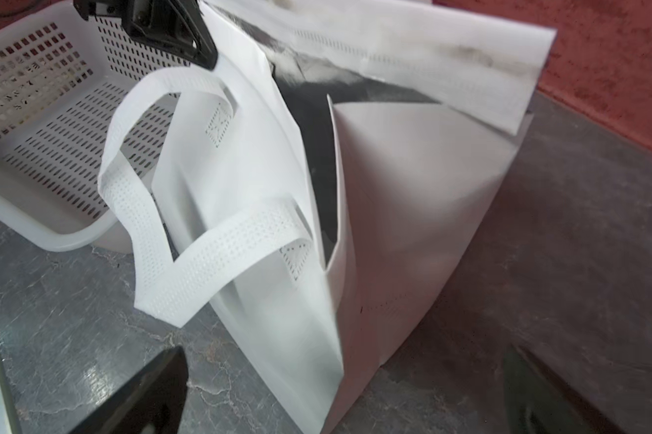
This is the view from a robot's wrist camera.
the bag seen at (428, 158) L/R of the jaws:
right
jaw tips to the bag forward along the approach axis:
65 mm
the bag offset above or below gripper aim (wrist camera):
33 mm up
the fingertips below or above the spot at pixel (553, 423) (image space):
above
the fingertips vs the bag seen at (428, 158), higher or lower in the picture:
lower
